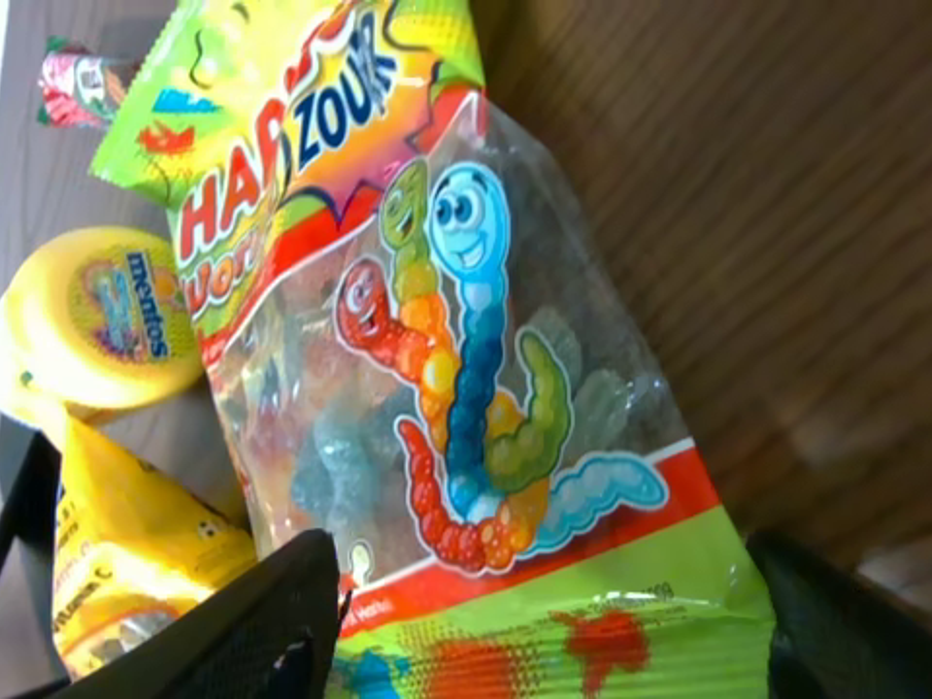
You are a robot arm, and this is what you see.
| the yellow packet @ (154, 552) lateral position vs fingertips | Left by 10.8 cm |
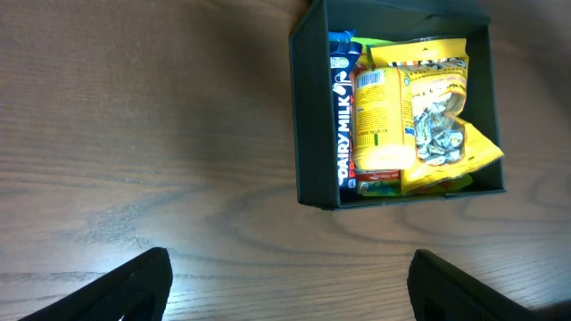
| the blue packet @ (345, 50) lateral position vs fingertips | Right by 5.3 cm |
